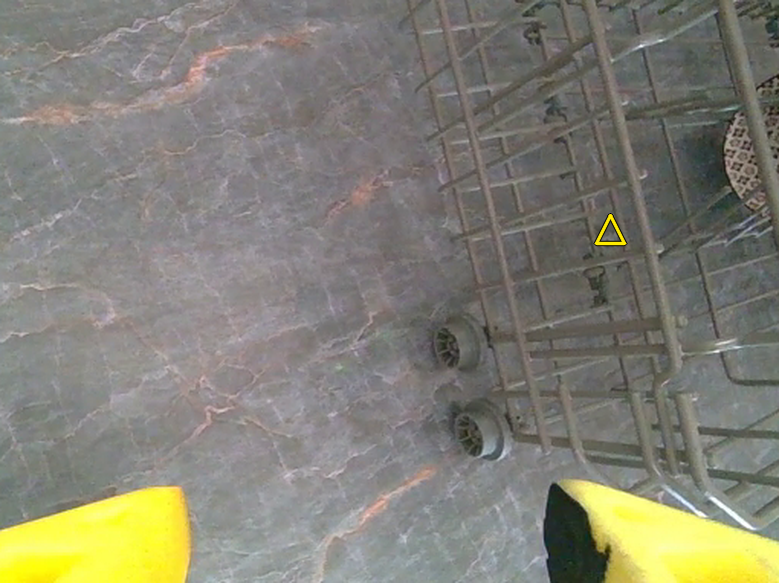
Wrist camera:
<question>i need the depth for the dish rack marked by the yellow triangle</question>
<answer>About 0.453 metres.</answer>
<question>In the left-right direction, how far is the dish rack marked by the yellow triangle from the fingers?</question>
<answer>0.184 metres to the right.</answer>
